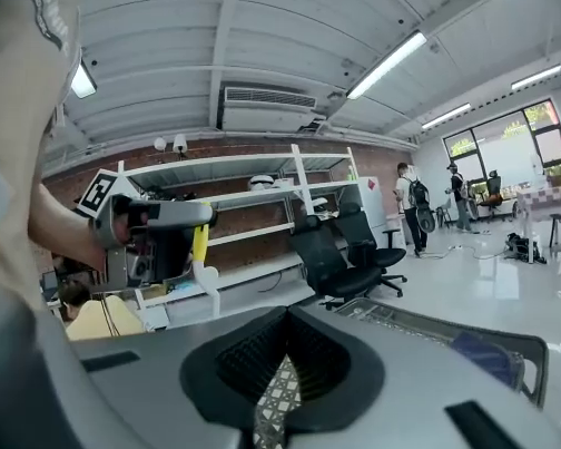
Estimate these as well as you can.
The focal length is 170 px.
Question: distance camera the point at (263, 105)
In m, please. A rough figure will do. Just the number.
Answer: 2.0

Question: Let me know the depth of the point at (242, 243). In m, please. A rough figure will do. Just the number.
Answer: 2.3

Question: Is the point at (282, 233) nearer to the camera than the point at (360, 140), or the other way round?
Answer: point at (282, 233)

